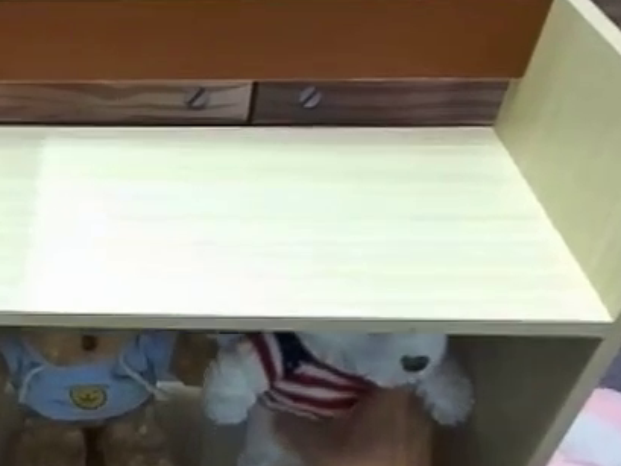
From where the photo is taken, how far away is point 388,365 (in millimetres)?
581

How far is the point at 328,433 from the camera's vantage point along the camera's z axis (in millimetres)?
621

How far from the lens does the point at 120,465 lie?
644 mm

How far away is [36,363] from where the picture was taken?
619 mm

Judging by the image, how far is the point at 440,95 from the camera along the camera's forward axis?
2.499 ft
